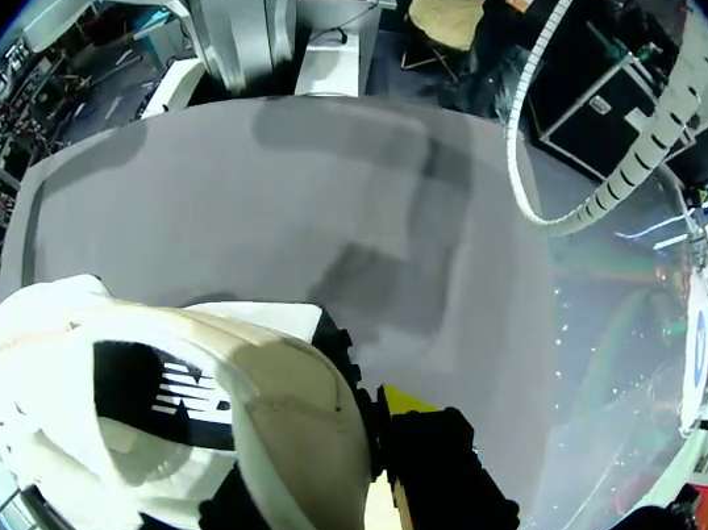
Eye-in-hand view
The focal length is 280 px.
the camera and the spot at pixel (184, 213) more than 0.71 m apart? Reply YES or NO.
NO
Where along the depth axis is the spot at pixel (554, 193), counting from the camera? Give it in metres.
1.446 m
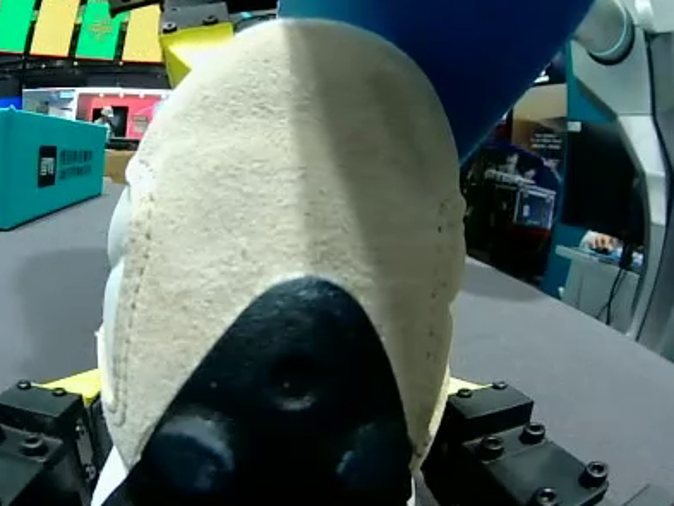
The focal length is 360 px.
the camera and the spot at pixel (38, 265) more than 0.4 m apart? Reply YES or NO.
NO
Where along the depth axis is the spot at pixel (523, 328), counting from the camera? Give it in metres.
0.267 m
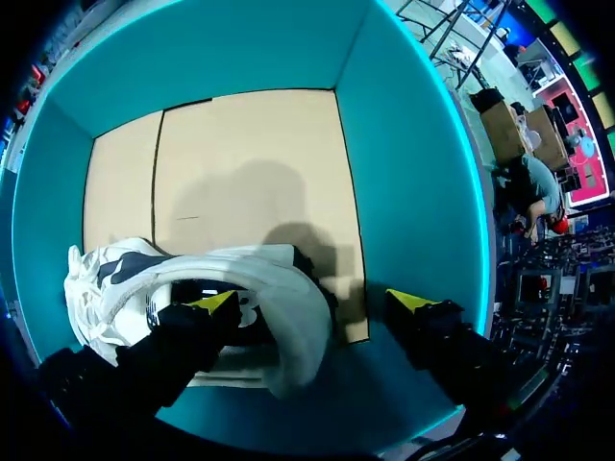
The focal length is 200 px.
the camera and the spot at pixel (367, 291) more than 0.08 m apart? Reply YES or NO.
YES
Where along the depth axis is the spot at pixel (445, 292), counting from the camera? Give it in metres.
0.085 m
